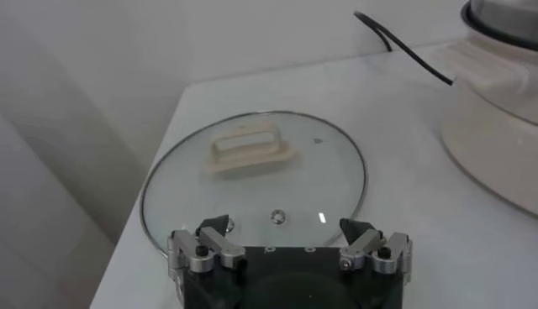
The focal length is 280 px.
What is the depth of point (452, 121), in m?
0.322
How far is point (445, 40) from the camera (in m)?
0.600
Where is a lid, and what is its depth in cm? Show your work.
Location: (267, 169)
Opposite edges: (144, 187), (365, 175)
Apparent size = √((365 − 144)² + (187 − 175)²) = 221 px
Physical size ≈ 27.9 cm
Depth = focal length × physical size ÷ apparent size = 280 × 27.9 ÷ 221 = 35.3 cm
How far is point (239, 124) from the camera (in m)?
0.438
